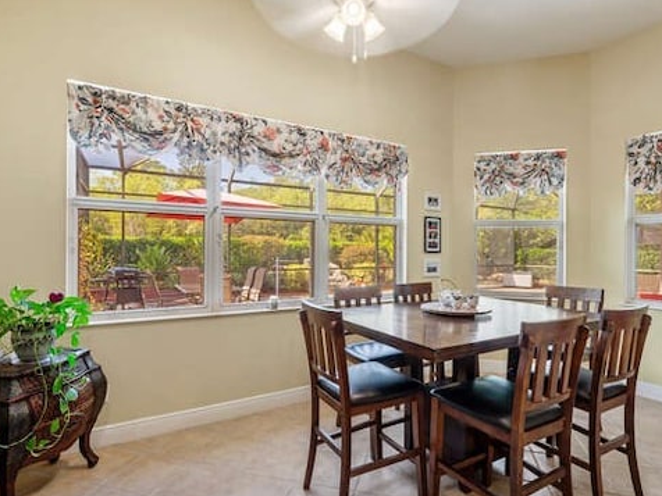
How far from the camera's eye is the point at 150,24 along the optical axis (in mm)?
2644

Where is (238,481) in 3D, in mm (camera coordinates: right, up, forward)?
(-483, -1226, 2126)

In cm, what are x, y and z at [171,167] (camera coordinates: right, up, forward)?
(-108, 55, 278)

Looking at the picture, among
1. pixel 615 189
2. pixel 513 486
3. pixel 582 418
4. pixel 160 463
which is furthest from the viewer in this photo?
pixel 615 189

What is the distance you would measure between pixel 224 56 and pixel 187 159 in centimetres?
81

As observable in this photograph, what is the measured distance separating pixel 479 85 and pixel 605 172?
1424 millimetres

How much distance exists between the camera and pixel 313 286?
332 cm

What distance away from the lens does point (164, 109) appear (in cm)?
264

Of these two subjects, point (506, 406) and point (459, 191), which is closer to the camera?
point (506, 406)

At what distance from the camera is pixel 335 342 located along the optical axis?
1.72 meters

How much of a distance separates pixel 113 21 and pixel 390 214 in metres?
2.49

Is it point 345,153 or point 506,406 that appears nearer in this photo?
point 506,406

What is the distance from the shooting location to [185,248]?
9.26 feet

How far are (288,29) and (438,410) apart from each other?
79.8 inches

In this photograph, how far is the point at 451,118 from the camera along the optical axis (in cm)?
398

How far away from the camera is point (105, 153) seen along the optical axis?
8.48 ft

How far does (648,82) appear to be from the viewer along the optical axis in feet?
10.8

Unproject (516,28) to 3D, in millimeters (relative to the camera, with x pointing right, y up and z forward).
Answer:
(1558, 1840, 3348)

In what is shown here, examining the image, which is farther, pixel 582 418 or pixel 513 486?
pixel 582 418

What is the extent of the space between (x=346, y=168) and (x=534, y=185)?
6.04ft

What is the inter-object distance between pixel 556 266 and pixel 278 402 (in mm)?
2840

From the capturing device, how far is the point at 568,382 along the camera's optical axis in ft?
5.39

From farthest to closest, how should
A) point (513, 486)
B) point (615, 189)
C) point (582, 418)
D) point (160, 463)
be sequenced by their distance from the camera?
point (615, 189) → point (582, 418) → point (160, 463) → point (513, 486)
